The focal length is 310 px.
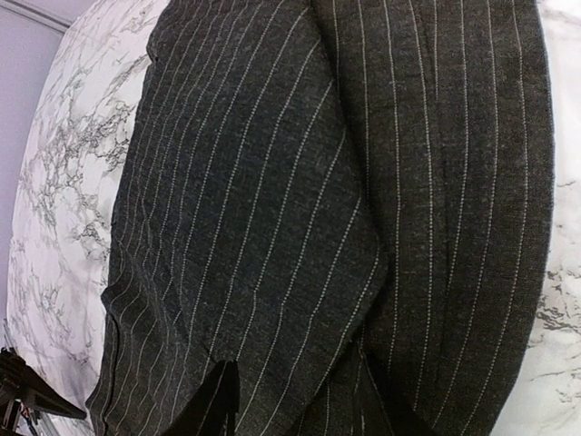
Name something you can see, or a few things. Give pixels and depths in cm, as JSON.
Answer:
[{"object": "striped cloth", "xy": [273, 182], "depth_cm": 11.6}]

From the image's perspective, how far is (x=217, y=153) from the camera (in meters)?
0.128

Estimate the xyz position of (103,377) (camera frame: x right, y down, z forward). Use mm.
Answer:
(-137, 123, 189)

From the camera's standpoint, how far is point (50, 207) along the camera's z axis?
326 mm

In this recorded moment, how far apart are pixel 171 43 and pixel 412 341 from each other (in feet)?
0.648

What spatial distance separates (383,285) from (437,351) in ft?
0.098

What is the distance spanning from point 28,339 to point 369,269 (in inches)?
21.49

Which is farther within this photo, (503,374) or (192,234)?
(192,234)

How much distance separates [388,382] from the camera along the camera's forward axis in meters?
0.070

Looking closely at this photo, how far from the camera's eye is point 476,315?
83 millimetres

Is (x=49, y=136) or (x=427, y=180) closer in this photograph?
(x=427, y=180)

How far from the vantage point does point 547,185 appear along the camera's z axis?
7.6cm

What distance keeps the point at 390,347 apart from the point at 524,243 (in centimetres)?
5.7

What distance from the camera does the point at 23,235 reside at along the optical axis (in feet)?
1.360

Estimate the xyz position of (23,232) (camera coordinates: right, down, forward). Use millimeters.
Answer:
(-453, 29, 414)

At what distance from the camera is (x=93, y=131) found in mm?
275

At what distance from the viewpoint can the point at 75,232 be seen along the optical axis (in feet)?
0.869

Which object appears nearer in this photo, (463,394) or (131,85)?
(463,394)
